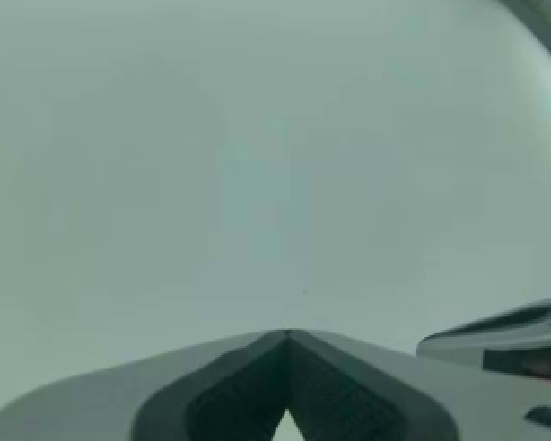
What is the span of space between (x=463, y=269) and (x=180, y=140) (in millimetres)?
432

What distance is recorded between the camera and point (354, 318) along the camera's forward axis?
29.7 centimetres

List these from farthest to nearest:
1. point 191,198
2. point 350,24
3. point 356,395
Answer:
point 350,24 > point 191,198 > point 356,395

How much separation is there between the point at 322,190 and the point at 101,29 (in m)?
0.314

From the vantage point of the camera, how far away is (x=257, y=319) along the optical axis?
0.261m

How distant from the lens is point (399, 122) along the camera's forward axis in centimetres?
35.2

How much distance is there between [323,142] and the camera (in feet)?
1.006

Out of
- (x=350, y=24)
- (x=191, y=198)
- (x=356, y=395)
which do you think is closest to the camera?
(x=356, y=395)

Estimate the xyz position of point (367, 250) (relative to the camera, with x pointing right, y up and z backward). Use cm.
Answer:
(10.8, -3.6, -31.1)

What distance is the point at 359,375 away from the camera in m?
0.071

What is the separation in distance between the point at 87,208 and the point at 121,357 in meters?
0.138

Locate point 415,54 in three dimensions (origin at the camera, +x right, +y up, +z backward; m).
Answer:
(0.244, 0.287, -0.389)

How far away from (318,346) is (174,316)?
0.606 ft

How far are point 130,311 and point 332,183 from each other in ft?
0.807

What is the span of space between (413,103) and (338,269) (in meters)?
0.287

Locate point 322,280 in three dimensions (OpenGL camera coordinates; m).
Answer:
(0.050, -0.065, -0.288)

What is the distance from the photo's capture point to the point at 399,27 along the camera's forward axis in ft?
1.269

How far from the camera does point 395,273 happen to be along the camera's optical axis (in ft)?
1.055

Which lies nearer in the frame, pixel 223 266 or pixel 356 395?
pixel 356 395

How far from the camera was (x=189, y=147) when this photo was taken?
25.5 cm

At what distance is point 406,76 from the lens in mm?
372

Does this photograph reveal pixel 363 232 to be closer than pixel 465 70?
Yes
